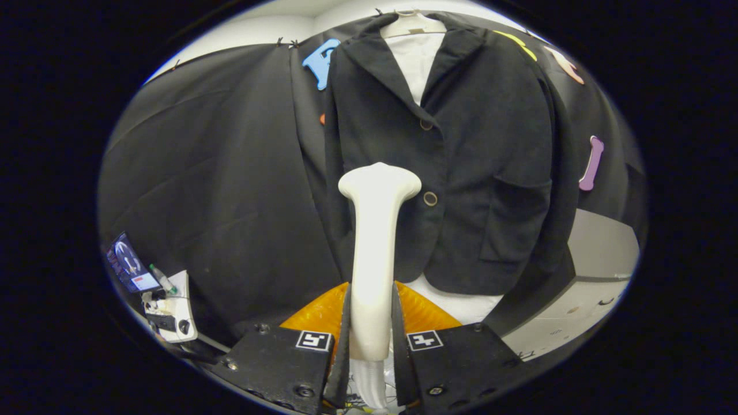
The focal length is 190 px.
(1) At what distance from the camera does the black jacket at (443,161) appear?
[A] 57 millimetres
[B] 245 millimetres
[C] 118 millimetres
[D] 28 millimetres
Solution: B
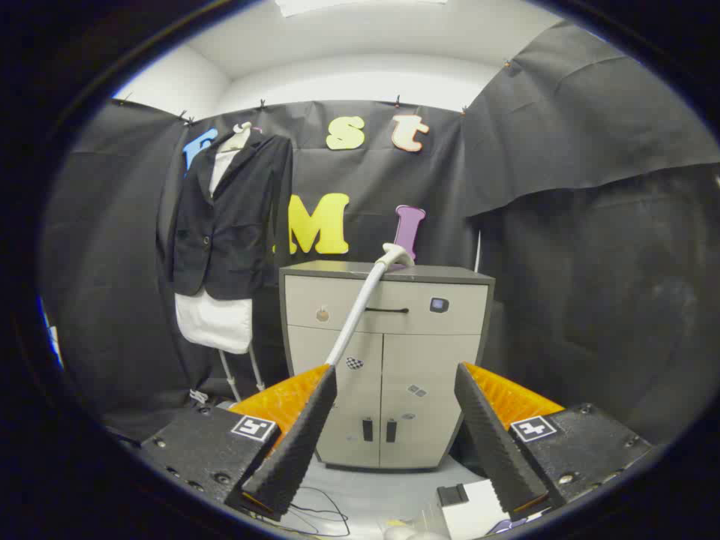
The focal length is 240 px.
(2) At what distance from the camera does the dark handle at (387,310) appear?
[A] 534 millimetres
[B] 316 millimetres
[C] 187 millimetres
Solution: A
